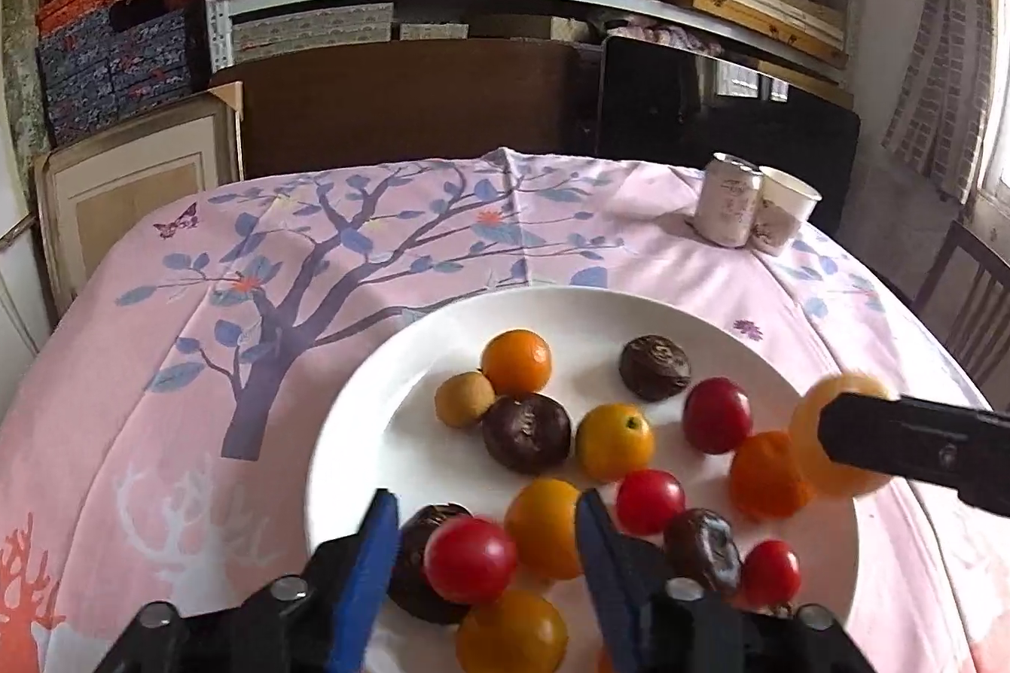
> The red tomato @ (468, 552) — how wide is it in reality?
2.8 centimeters
> What's the depth of the red tomato @ (468, 552) in this frame?
The camera is 12.7 centimeters from the red tomato @ (468, 552).
> Tell me how far it is between the dark brown fruit @ (527, 433) and the white plate @ (380, 436).
approx 6.8 centimeters
